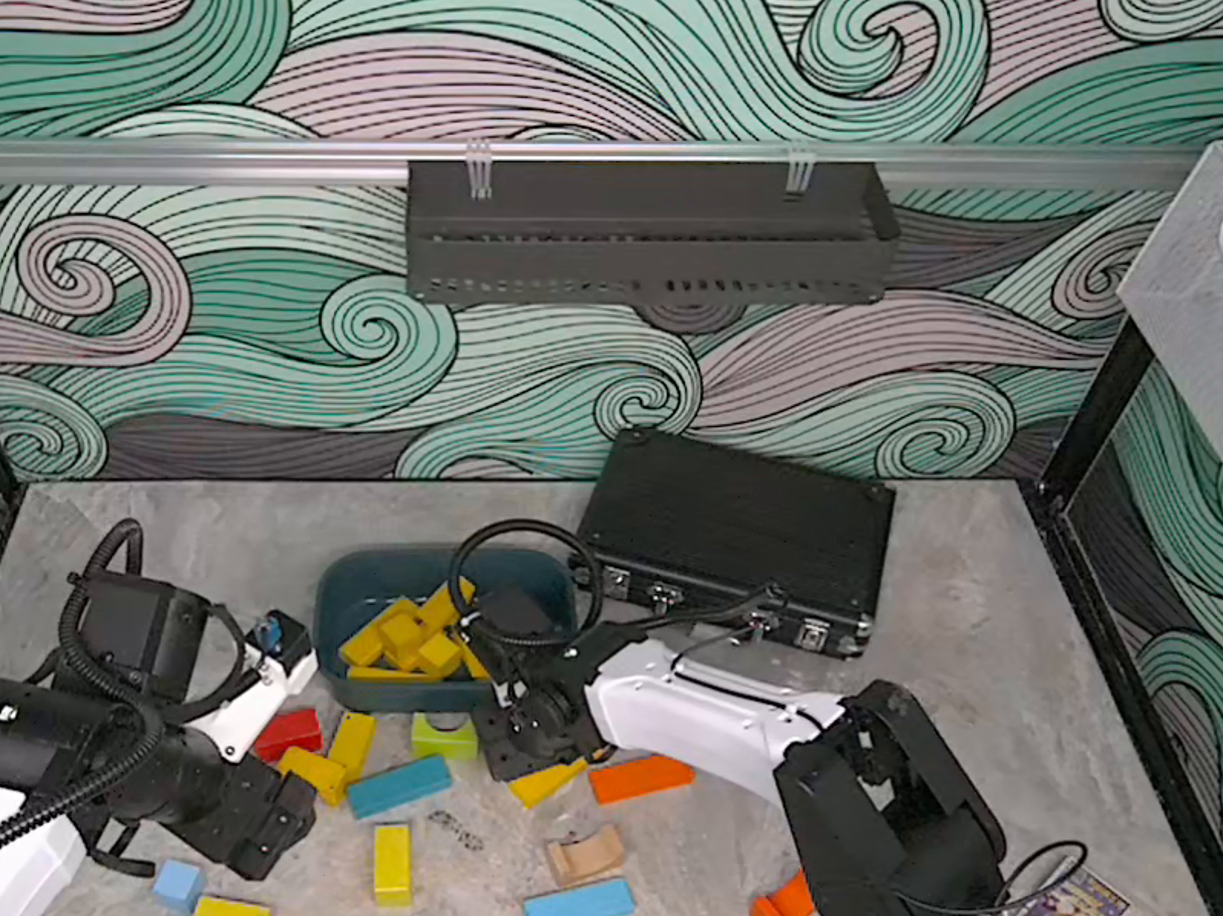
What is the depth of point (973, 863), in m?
0.592
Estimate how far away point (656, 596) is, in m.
1.089
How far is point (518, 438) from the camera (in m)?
1.229
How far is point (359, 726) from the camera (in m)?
1.026
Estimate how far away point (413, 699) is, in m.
1.053
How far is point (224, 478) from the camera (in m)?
1.265
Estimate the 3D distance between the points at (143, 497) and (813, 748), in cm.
86.0
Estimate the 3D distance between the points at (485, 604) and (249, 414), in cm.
52.0
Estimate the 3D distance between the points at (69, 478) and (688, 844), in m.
0.799
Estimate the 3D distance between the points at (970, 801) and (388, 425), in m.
0.772
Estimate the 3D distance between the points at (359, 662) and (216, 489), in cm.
30.6
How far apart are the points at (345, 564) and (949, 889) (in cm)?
64.6
